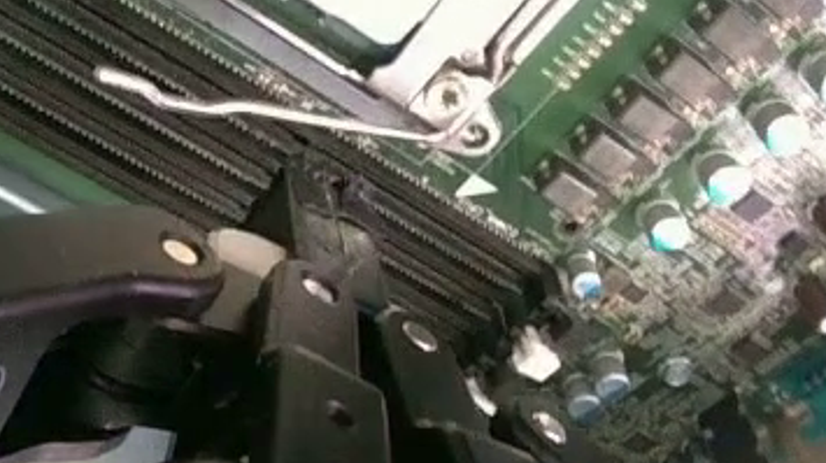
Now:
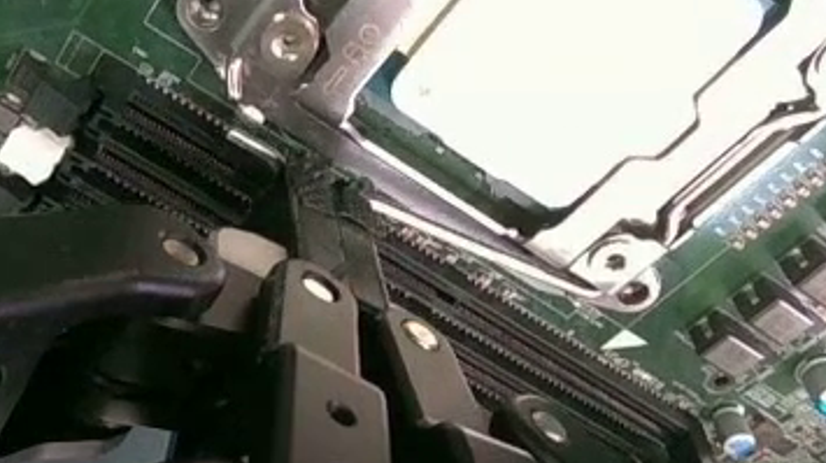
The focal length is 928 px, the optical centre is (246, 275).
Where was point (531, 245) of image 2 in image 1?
[371, 85]
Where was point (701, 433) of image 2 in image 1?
[555, 279]
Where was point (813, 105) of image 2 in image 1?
out of view
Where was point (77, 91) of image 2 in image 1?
out of view
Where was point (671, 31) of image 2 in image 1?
out of view
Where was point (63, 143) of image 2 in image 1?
out of view
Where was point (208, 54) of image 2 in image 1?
out of view
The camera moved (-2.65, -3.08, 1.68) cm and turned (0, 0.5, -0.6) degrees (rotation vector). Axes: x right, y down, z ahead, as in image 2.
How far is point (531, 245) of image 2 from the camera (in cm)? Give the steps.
Same point in image 1: (371, 85)
Lens distortion: small
Corrected for the turn = (371, 85) rotated by (0, -0.5, 0.6) degrees = (365, 86)
Shift in x = 365 - 531 = -166 px
Pixels from centre = 365 - 246 = 119 px
Depth = (focal length × move right - pixels from centre × move ahead) / shift = (928 × (-2.65) - 119 × 1.68) / (-166) = (-2459.2 - 199.92) / (-166) = -2659.12 / (-166) = 16.0 cm
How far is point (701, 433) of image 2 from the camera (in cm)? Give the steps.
Same point in image 1: (555, 279)
Lens distortion: small
Corrected for the turn = (555, 279) rotated by (0, -0.5, 0.6) degrees = (546, 282)
Shift in x = 546 - 701 = -155 px
Pixels from centre = 546 - 246 = 300 px
Depth = (focal length × move right - pixels from centre × move ahead) / shift = (928 × (-2.65) - 300 × 1.68) / (-155) = (-2459.2 - 504) / (-155) = -2963.2 / (-155) = 19.1 cm
